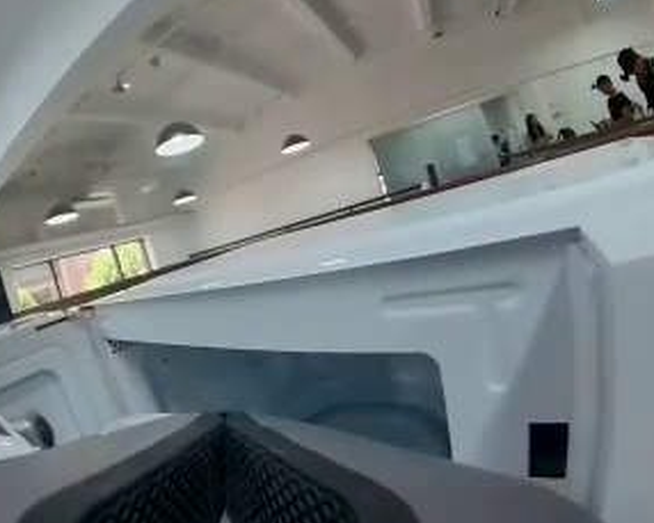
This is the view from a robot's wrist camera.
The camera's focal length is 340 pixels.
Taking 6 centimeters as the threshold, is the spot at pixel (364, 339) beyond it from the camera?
Yes.
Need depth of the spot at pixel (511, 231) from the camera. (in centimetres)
9.3 centimeters, roughly.
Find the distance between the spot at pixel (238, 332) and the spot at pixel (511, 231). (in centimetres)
The distance is about 11.6 centimeters.
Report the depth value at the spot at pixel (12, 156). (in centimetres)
178.0 centimeters, roughly.
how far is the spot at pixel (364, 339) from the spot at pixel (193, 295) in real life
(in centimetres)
approx 9.2 centimeters
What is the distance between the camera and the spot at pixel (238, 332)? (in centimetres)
It's about 15.5 centimeters away.
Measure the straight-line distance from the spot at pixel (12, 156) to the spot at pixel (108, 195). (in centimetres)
Best guess: 372.3 centimeters.
